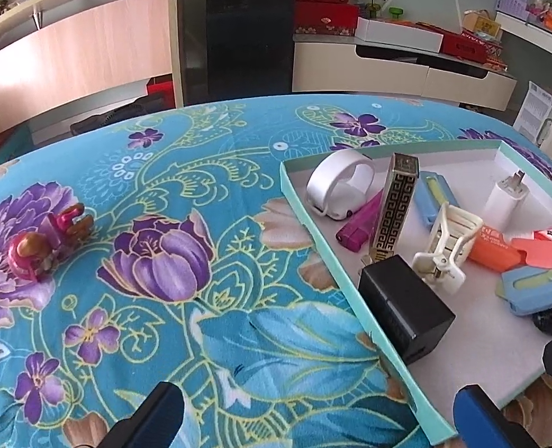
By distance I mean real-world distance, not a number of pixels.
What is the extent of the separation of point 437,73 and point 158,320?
164.0 centimetres

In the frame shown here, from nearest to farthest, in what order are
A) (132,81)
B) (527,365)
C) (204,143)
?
(527,365) → (204,143) → (132,81)

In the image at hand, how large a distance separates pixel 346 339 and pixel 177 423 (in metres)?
0.117

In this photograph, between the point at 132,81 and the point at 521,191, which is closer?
the point at 521,191

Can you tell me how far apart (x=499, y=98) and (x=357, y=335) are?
78.00 inches

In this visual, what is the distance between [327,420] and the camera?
0.463 ft

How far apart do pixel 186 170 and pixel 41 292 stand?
0.565ft

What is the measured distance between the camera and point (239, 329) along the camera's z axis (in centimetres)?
18.6

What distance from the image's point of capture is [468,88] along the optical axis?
1.413 meters

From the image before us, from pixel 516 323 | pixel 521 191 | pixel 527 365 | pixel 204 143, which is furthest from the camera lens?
pixel 204 143

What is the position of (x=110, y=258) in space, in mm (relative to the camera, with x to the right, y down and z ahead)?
(-130, 21, 231)

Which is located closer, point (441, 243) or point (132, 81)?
point (441, 243)

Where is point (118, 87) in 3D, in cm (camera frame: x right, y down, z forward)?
(-77.6, -70.2, 137.5)

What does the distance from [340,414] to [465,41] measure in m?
1.891

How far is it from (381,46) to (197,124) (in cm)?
123.1

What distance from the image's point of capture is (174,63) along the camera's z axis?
0.862 metres

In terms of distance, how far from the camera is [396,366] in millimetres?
142

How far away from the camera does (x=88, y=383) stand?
0.156 meters

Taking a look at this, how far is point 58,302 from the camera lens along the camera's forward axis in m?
0.199

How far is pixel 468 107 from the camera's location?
1616 mm

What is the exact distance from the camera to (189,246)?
0.240 meters

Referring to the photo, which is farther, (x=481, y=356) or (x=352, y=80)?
(x=352, y=80)

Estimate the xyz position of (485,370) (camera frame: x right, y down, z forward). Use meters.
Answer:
(0.129, 0.086, 0.155)
